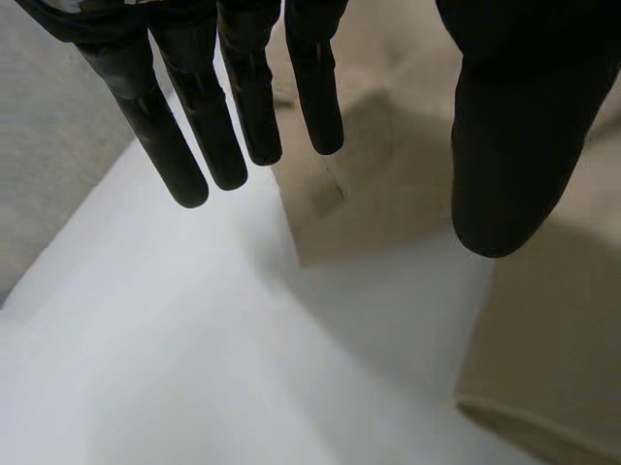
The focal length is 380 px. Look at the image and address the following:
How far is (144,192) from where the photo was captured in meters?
0.440

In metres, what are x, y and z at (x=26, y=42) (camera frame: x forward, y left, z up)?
(0.443, 0.334, 0.228)

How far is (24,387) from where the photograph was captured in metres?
0.365

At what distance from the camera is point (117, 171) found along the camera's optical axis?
51.5 centimetres

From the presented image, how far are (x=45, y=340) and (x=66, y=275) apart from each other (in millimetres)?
83

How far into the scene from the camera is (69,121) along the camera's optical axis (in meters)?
0.496

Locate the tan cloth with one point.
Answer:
(389, 164)

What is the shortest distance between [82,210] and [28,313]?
146 millimetres

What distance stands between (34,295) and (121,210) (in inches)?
6.27

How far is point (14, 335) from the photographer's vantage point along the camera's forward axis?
0.439 metres

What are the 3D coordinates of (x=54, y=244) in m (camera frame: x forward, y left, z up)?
(0.518, 0.352, -0.012)

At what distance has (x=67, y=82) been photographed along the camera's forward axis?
1.568ft

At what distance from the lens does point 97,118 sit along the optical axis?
1.675ft

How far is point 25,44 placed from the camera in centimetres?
44.4

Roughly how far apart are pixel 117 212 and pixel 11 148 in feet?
0.567
